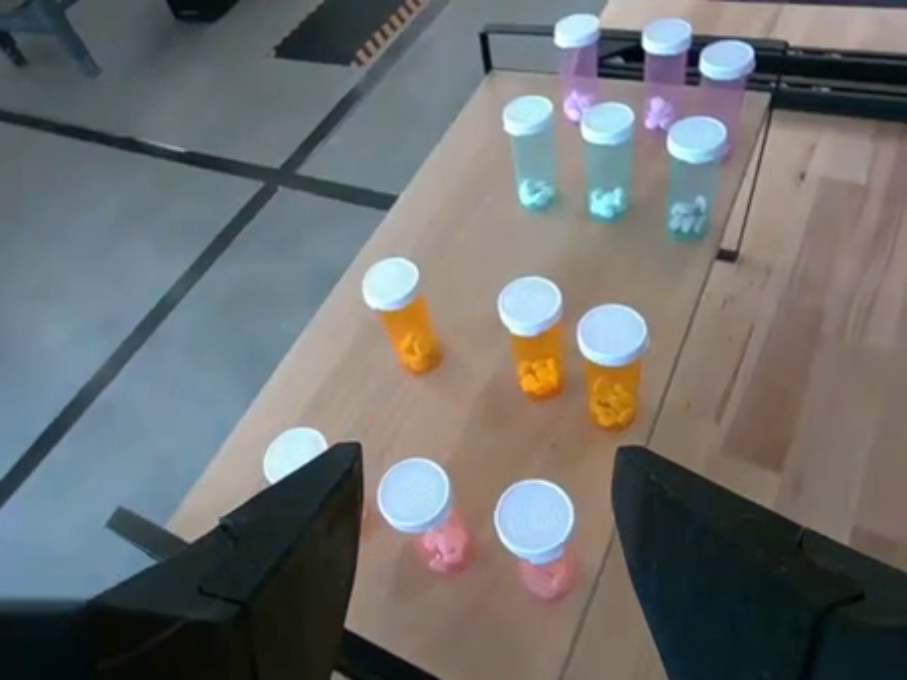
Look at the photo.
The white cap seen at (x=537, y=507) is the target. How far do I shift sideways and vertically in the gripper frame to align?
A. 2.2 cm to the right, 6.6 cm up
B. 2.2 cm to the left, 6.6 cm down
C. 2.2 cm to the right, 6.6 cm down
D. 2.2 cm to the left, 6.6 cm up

C

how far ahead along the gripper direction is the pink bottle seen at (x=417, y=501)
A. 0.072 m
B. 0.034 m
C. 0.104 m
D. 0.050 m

C

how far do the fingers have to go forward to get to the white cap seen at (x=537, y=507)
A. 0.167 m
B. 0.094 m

B

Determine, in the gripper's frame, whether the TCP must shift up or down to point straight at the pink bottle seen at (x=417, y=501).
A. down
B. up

A

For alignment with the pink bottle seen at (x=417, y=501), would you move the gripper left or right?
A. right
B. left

B

